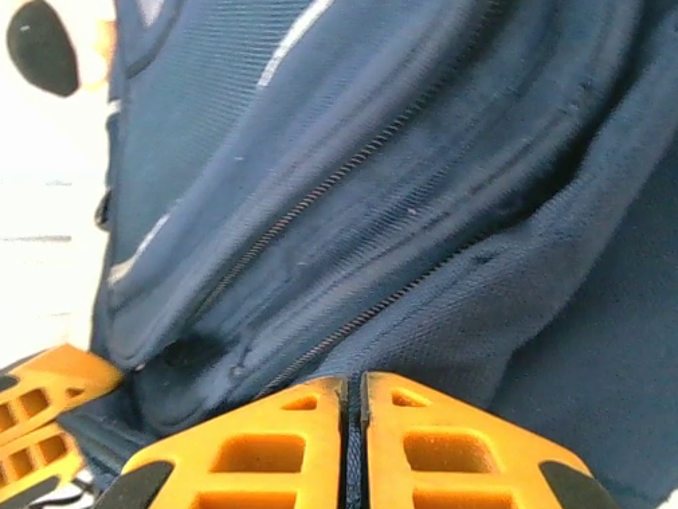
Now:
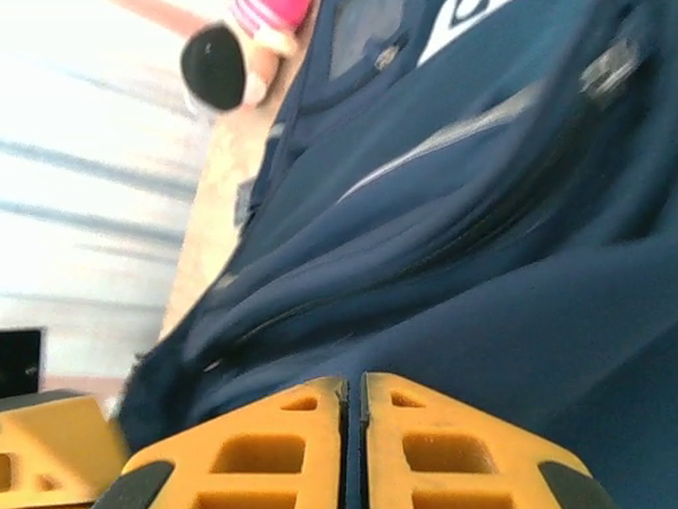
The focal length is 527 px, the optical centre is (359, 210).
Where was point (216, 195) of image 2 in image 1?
[90, 185]
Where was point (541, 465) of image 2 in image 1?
on the gripper
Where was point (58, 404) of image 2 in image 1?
moved
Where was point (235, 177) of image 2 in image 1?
[102, 164]
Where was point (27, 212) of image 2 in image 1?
out of view
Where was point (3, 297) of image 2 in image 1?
out of view
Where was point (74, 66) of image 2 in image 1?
out of view
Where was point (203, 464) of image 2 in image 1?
on the gripper
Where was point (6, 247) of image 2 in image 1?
out of view
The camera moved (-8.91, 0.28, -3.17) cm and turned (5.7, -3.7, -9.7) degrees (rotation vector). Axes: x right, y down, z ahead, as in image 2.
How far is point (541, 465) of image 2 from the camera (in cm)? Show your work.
Match in image 1: it moves with the camera, so can't triangulate
Depth by eye ≈ 6.2 cm
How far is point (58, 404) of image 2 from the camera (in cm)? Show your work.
Match in image 1: it moved, so can't triangulate
Depth by eye ≈ 16.1 cm
